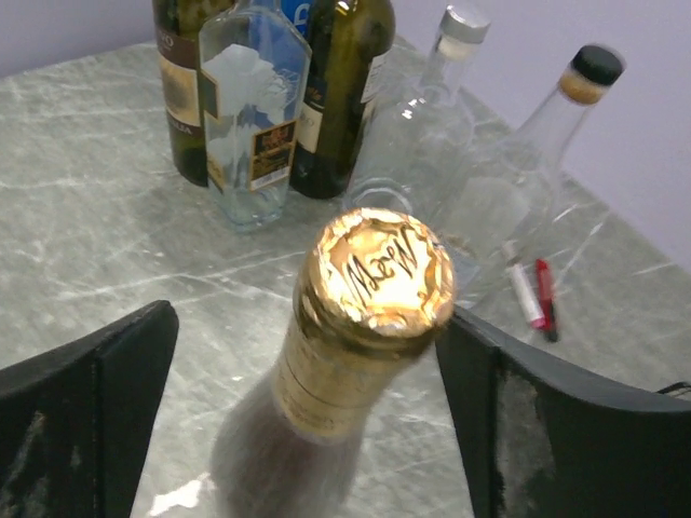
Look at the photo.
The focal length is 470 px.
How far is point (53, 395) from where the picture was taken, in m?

approximately 0.081 m

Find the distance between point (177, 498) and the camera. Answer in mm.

approximately 332 mm

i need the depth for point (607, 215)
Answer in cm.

approximately 59.4 cm

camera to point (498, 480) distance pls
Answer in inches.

approximately 3.9 in

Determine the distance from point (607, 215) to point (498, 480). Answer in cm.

approximately 58.3 cm

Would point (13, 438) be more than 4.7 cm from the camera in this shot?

yes

